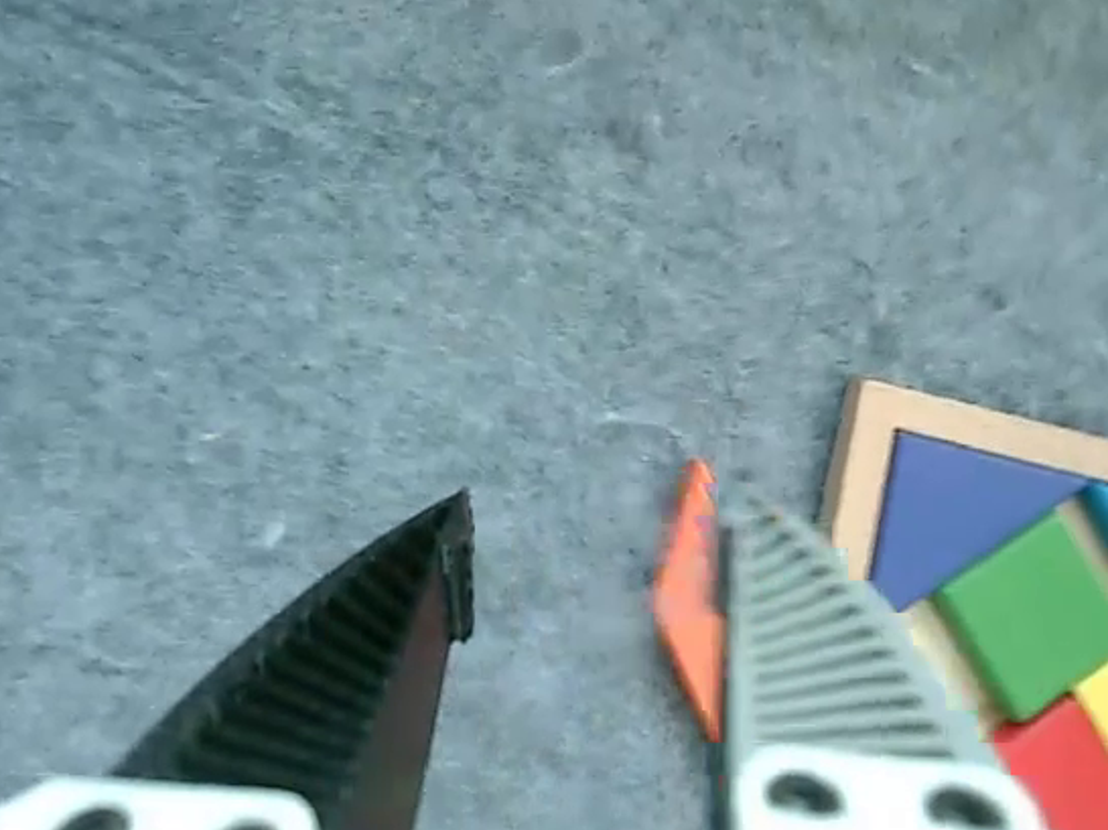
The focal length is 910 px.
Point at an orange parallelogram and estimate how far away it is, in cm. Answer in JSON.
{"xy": [693, 628], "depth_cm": 20.0}
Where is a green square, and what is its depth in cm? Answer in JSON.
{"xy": [1031, 613], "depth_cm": 20.8}
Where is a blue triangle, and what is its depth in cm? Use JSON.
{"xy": [958, 502], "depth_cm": 20.9}
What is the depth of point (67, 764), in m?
0.193
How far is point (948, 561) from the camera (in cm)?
20.7
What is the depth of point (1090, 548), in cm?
21.5
